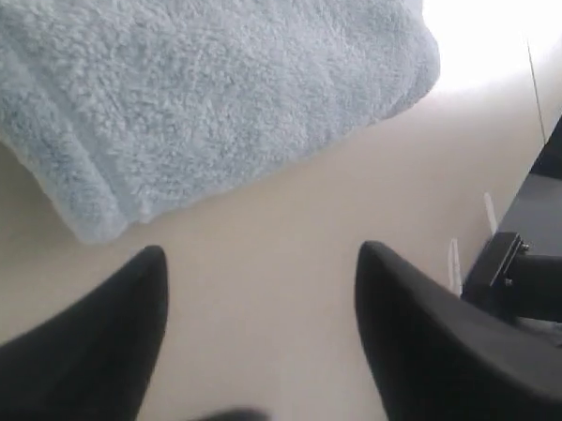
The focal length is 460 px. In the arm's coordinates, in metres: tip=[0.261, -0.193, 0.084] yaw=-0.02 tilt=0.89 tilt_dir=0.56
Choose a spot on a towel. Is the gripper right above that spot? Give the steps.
Towel: pixel (189, 83)
Where the gripper would land: (90, 266)
Gap right in the image ≈ 0.011 m
Gap up in the image ≈ 0.068 m
Image right, in the arm's axes = (cos(yaw), sin(yaw)) = (cos(-0.02), sin(-0.02)) = (1.000, -0.020)
Image up, in the arm's axes = (-sin(yaw), cos(yaw)) = (0.020, 1.000)
Move = gap right * image right + gap up * image up = 0.011 * (1.000, -0.020) + 0.068 * (0.020, 1.000) = (0.012, 0.068) m
New position = tip + move = (0.261, -0.193) + (0.012, 0.068) = (0.273, -0.125) m
Distance to move = sqrt(0.012^2 + 0.068^2) = 0.069 m
Lined up (within 0.02 m)? 0.069 >= 0.02, so no
